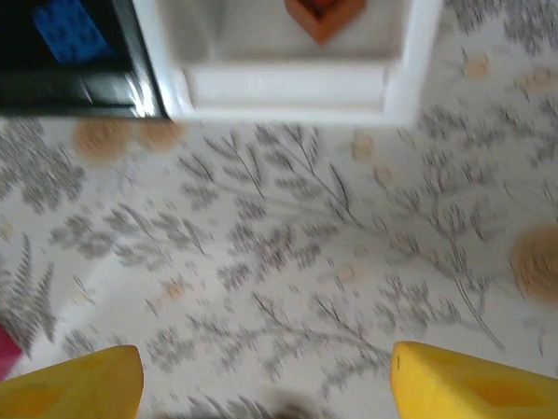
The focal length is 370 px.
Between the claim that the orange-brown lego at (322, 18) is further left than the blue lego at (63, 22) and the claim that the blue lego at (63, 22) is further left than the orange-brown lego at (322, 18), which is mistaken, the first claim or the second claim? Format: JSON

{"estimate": "the first claim"}

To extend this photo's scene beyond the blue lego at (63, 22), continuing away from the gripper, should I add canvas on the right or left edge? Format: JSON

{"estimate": "left"}

